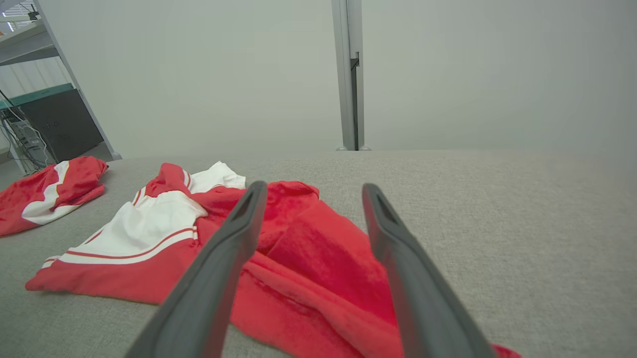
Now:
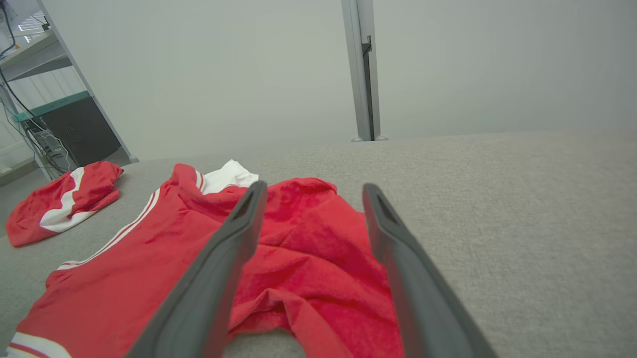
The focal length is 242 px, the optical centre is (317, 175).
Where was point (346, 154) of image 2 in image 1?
[329, 162]
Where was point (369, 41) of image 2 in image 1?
[357, 57]
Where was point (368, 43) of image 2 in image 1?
[356, 58]
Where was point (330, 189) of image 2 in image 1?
[313, 192]
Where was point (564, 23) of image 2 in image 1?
[534, 52]
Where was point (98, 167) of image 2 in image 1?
[83, 162]
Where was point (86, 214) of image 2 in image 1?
[70, 207]
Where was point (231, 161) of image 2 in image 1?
[218, 163]
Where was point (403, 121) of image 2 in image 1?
[386, 133]
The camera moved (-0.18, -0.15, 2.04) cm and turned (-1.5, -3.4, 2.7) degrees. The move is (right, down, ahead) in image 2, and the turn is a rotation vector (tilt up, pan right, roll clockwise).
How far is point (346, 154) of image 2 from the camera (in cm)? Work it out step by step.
Same point in image 1: (329, 162)
Lens distortion: small
With the camera's turn undone = (329, 162) rotated by (1.5, 3.4, -2.7) degrees = (343, 155)
Shift in x = 343 - 346 = -3 px, too small to triangulate
Depth ~ 36.9 cm
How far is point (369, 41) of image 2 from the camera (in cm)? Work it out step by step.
Same point in image 1: (357, 57)
Lens distortion: small
With the camera's turn undone = (357, 57) rotated by (1.5, 3.4, -2.7) degrees = (367, 46)
Shift in y = 46 - 41 = 5 px, too small to triangulate
Depth ~ 56.2 cm
